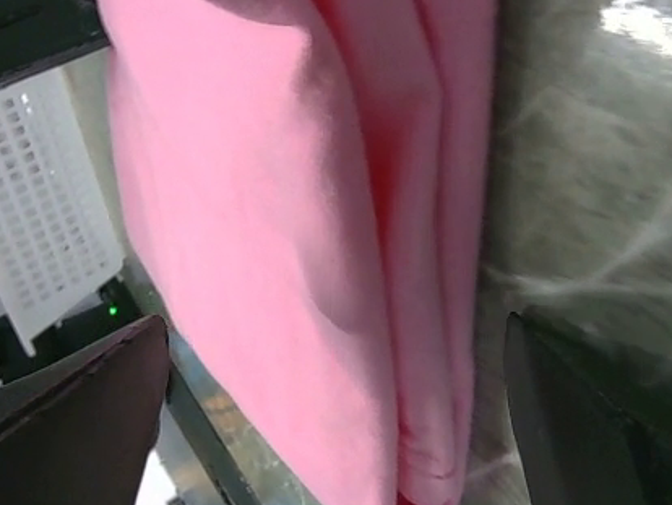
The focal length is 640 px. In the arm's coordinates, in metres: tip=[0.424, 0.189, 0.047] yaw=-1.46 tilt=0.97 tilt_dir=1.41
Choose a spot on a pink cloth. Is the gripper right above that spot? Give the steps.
Pink cloth: at (299, 10)
Where the gripper would land: (334, 329)
Error right in the image ≈ 0.000 m
Error up in the image ≈ 0.074 m
Image right, in the arm's axes = (cos(yaw), sin(yaw)) = (cos(-1.46), sin(-1.46)) = (0.111, -0.994)
Image up, in the arm's axes = (-sin(yaw), cos(yaw)) = (0.994, 0.111)
Move = error right * image right + error up * image up = 0.000 * (0.111, -0.994) + 0.074 * (0.994, 0.111) = (0.074, 0.008) m
Goal = tip + move = (0.424, 0.189) + (0.074, 0.008) = (0.498, 0.197) m
Distance to move = sqrt(0.074^2 + 0.008^2) = 0.074 m
Lined up (within 0.02 m)? 0.074 >= 0.02, so no
